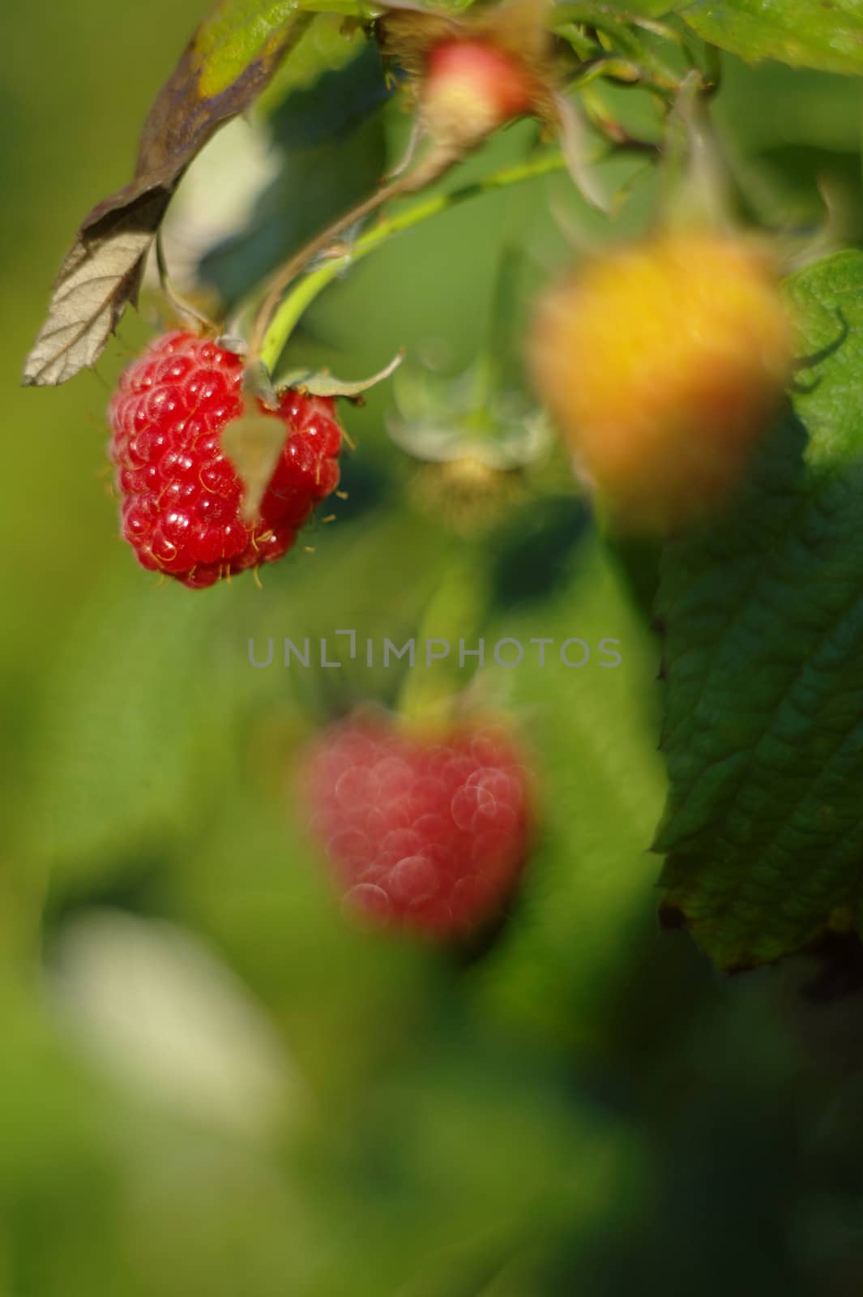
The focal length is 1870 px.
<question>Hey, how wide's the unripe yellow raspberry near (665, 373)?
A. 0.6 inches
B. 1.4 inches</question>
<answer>A.</answer>
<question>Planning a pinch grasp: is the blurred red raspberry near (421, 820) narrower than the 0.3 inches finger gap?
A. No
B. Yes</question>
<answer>A.</answer>
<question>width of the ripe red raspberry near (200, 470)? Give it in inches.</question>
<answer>0.7 inches</answer>
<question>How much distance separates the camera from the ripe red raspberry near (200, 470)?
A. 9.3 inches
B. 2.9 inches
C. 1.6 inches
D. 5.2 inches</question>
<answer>D.</answer>
